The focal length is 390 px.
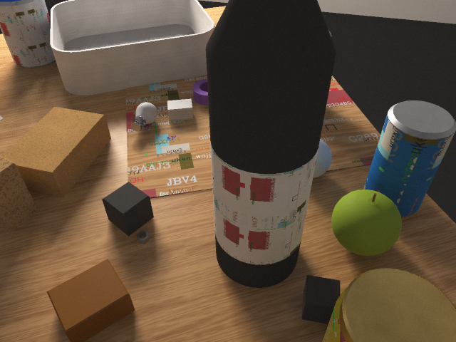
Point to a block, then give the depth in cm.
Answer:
(90,301), 34.8 cm

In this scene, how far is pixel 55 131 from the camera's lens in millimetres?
516

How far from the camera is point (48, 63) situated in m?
0.739

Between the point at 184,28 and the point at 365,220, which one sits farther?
the point at 184,28

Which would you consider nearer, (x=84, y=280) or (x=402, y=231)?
(x=84, y=280)

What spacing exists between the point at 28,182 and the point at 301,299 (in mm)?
350

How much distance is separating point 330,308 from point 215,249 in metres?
0.137

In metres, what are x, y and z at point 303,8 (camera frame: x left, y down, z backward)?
(-0.044, -0.095, -0.229)

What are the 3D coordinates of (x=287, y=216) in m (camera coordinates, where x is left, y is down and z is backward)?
(-0.049, 0.038, -0.325)

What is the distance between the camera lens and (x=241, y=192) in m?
0.305

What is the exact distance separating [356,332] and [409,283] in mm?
60

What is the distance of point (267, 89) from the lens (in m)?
0.239

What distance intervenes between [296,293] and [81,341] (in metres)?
0.204

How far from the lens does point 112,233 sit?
1.457 feet

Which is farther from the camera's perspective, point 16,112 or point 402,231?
point 16,112

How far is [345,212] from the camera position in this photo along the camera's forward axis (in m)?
0.393

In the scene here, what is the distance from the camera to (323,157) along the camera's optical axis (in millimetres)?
472

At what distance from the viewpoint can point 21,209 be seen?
447mm
